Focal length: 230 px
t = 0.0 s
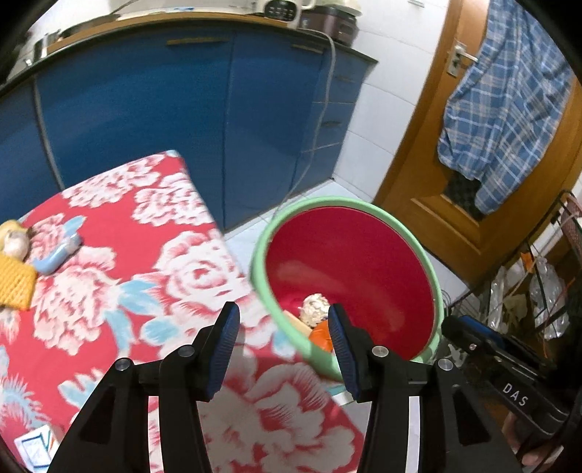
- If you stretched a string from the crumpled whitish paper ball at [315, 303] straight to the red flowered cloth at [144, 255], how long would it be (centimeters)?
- 32.9cm
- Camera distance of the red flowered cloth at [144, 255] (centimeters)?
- 18.2cm
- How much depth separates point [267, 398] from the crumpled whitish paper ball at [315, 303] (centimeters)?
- 30.2cm
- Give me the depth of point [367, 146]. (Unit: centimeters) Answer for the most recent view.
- 110.4cm
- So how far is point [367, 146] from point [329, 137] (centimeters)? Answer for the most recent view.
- 23.1cm
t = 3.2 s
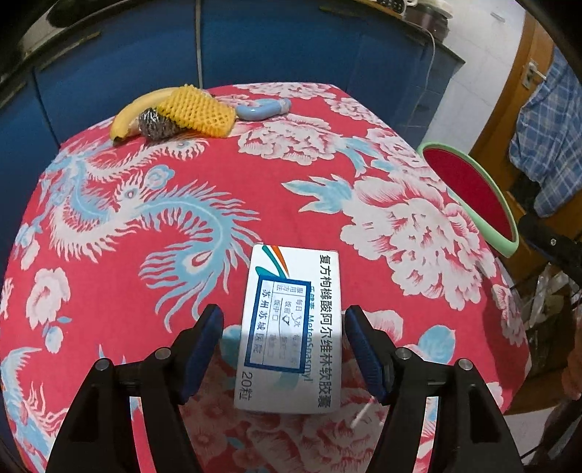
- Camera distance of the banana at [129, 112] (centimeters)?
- 21.8cm
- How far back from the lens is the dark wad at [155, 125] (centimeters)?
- 19.4cm
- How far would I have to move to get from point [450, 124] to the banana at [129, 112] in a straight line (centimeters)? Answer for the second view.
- 142.7cm
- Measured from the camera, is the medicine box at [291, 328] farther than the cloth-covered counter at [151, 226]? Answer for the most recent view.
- No
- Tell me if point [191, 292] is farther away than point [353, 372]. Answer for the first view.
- Yes
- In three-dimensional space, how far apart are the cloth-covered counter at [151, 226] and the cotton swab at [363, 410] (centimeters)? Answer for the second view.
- 19.2cm
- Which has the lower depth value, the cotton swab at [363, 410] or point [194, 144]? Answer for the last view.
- The cotton swab at [363, 410]
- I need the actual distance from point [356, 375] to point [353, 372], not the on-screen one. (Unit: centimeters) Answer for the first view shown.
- 0.4cm
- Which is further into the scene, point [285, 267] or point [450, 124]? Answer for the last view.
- Point [450, 124]
